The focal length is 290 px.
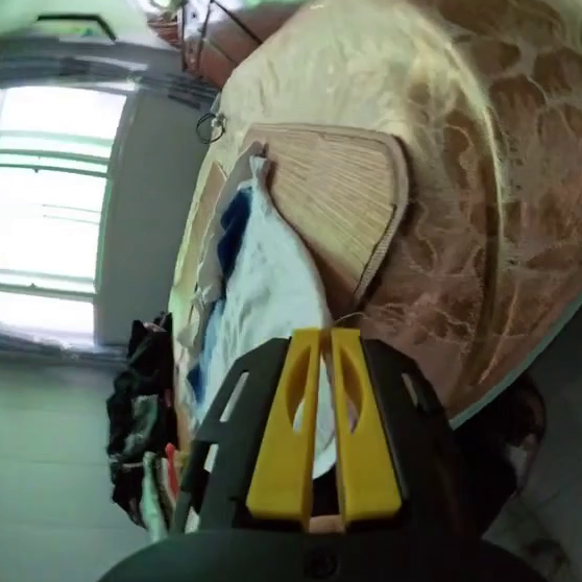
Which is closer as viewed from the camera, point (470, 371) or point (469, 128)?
point (469, 128)

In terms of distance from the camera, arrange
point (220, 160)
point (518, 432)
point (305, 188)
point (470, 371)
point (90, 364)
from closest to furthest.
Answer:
point (470, 371)
point (305, 188)
point (518, 432)
point (220, 160)
point (90, 364)

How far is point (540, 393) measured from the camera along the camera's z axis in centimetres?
46.0

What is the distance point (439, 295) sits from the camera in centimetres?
19.8

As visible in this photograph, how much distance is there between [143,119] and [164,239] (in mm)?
972

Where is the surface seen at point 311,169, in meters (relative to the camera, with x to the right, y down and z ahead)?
(0.022, -0.151, 0.349)

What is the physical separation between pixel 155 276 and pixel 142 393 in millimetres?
1409

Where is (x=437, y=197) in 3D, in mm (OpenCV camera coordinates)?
(98, -68, 181)

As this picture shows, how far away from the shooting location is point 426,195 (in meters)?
0.185

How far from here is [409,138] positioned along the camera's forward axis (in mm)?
194

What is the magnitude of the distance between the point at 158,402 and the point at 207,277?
862mm

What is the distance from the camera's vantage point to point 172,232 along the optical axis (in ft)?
7.638

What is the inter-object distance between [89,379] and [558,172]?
3.439 meters

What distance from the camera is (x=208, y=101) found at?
1.873 meters

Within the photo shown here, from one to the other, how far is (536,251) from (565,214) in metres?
0.032

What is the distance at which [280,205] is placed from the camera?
0.430 meters

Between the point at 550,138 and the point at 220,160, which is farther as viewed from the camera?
the point at 220,160

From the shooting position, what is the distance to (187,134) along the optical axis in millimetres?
2010

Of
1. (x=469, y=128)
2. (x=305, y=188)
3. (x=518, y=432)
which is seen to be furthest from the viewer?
(x=518, y=432)

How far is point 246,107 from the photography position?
2.607ft

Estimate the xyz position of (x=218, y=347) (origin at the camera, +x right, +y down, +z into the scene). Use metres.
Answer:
(-0.159, 0.118, 0.613)

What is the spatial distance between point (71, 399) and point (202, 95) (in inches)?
111.45

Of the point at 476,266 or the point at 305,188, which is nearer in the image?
the point at 476,266
